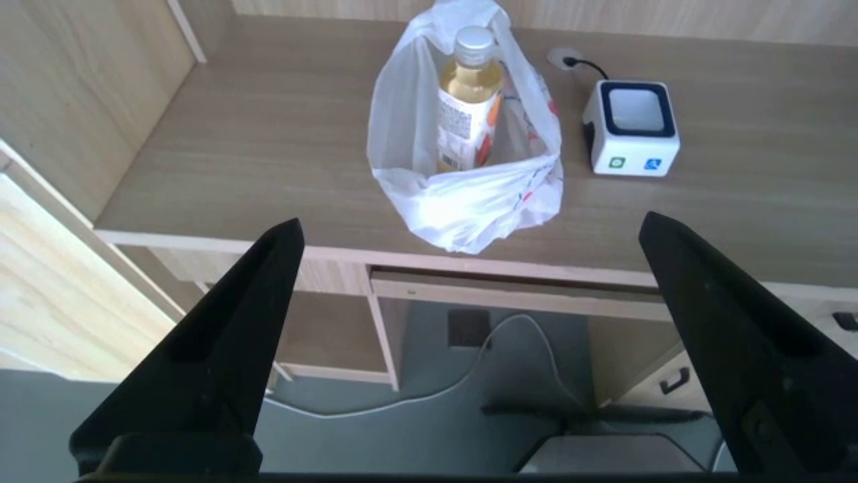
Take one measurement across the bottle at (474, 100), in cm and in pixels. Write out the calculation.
True span: about 6.3 cm
Opposite edges: (439, 98), (500, 102)
Span in pixels = sqrt((500 - 439)^2 + (102 - 98)^2) = 61 px
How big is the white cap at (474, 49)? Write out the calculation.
True span: about 3.7 cm
Opposite edges: (474, 27), (474, 66)
Span in pixels = 66 - 27 = 39 px
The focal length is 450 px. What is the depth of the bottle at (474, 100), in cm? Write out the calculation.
Distance = focal length * true span / span in pixels = 450 * 6.3 / 61 = 46.5 cm
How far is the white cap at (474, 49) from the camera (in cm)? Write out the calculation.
Distance = focal length * true span / span in pixels = 450 * 3.7 / 39 = 42.7 cm
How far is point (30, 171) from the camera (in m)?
0.435
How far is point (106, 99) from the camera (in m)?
0.515
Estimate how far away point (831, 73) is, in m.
0.668
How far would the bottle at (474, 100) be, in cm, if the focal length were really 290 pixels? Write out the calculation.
Distance = focal length * true span / span in pixels = 290 * 6.3 / 61 = 30.0 cm
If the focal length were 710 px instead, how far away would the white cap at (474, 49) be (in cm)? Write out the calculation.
Distance = focal length * true span / span in pixels = 710 * 3.7 / 39 = 67.4 cm
